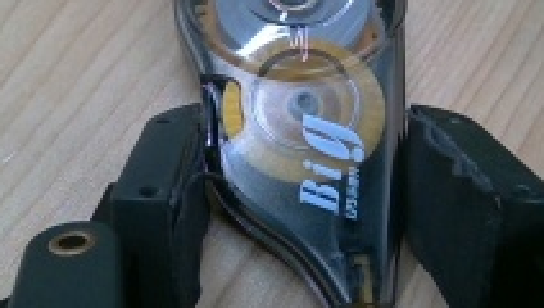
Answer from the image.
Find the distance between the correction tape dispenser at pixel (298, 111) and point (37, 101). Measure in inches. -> 2.4
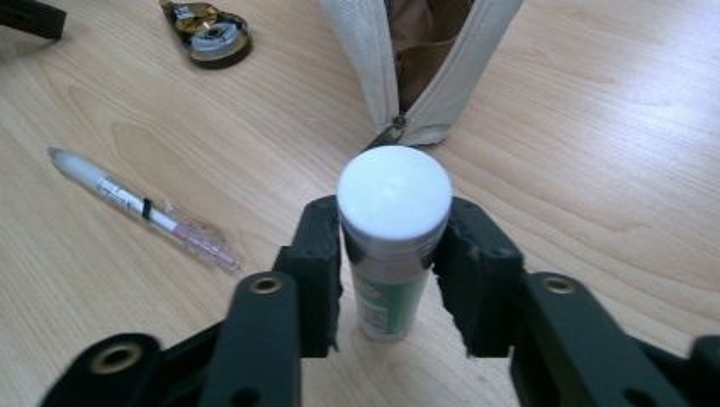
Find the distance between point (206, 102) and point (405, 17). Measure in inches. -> 6.2
